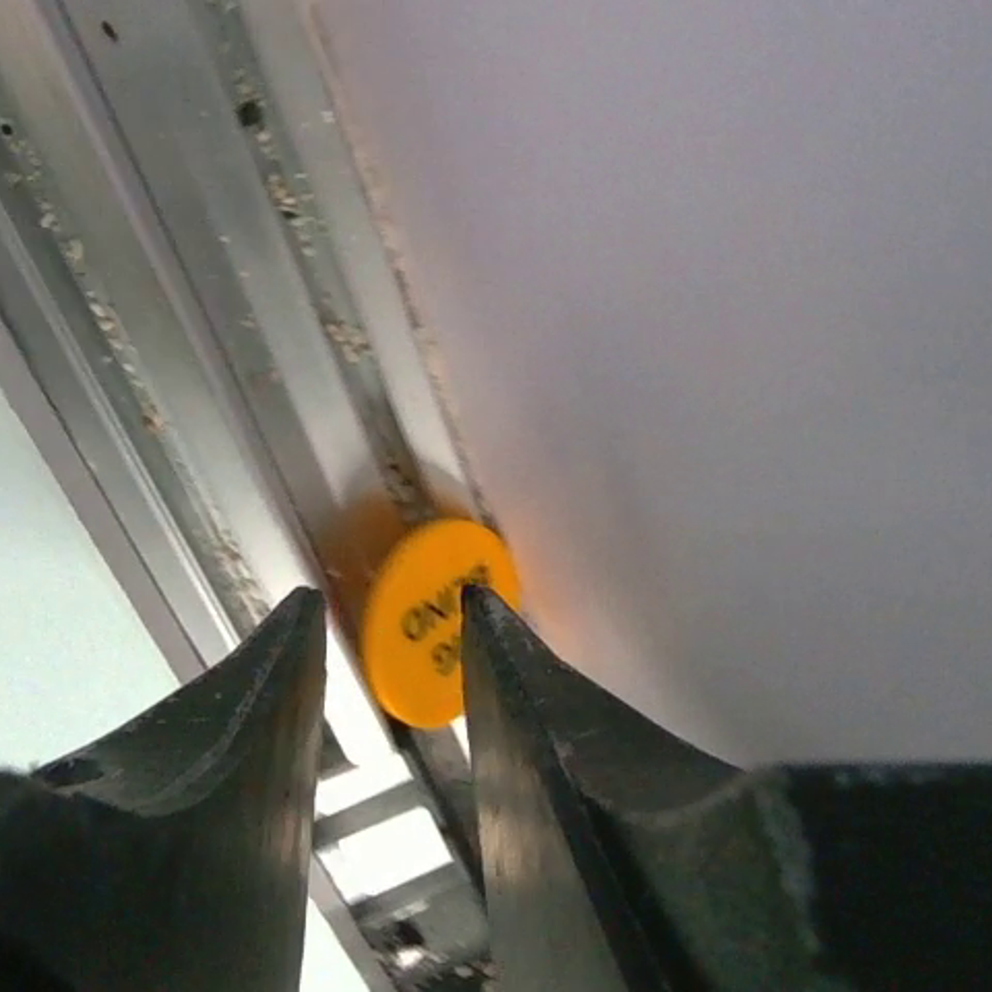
**Determine the left-right offset of the thin round orange button at (451, 556) from the fingertips.**
Right by 1.3 cm

**Along the tool's pointing axis, how far past the tip is the thin round orange button at (451, 556)?
[A] 5.3 cm
[B] 1.8 cm
[C] 2.6 cm
[D] 3.7 cm**
D

